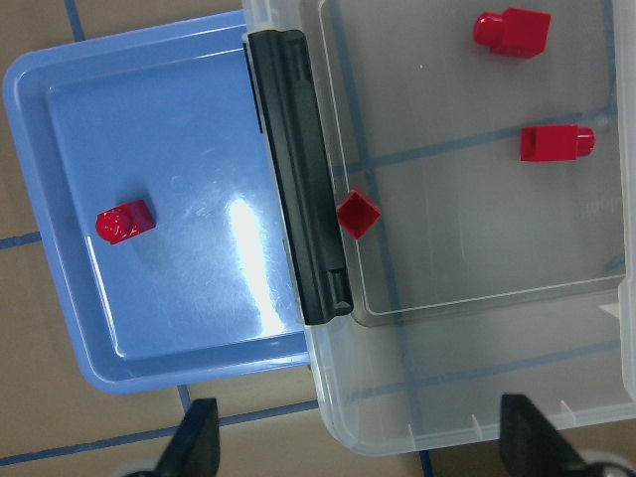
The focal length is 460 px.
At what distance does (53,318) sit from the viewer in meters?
0.479

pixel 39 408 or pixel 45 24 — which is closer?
pixel 45 24

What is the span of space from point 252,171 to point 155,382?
0.759ft

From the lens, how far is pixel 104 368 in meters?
0.462

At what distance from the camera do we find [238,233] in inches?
18.06

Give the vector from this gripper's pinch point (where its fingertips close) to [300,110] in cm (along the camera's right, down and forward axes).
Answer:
(-2.4, -13.3, 10.9)

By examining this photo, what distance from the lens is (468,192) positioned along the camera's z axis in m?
0.446

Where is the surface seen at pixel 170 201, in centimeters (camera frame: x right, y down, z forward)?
(-14.8, -3.9, 45.5)

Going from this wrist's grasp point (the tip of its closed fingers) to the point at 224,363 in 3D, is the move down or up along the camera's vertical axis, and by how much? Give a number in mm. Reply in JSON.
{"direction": "down", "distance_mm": 65}

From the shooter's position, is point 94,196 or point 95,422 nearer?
point 94,196

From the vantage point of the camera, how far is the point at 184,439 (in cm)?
11.9

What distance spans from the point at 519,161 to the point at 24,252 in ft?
1.637

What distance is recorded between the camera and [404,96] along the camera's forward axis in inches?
17.02

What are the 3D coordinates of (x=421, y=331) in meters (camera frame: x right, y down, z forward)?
(0.103, 0.093, 0.468)

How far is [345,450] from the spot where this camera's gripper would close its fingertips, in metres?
0.376

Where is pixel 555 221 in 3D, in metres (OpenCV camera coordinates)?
(0.228, -0.019, 0.448)

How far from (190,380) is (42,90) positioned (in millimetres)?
310

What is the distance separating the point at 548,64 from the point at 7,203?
0.538 m

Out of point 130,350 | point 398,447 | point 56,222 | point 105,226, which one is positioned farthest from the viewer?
point 130,350

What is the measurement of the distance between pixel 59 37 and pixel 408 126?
339mm

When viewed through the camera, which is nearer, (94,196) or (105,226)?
(105,226)

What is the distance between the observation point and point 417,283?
1.513 ft

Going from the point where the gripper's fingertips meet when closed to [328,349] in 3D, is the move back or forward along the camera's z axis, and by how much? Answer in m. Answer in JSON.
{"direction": "forward", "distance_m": 0.136}

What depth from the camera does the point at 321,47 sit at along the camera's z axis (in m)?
0.426

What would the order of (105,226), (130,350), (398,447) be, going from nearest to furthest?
(398,447), (105,226), (130,350)

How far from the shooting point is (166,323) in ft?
1.565

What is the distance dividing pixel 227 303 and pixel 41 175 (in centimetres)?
21.2
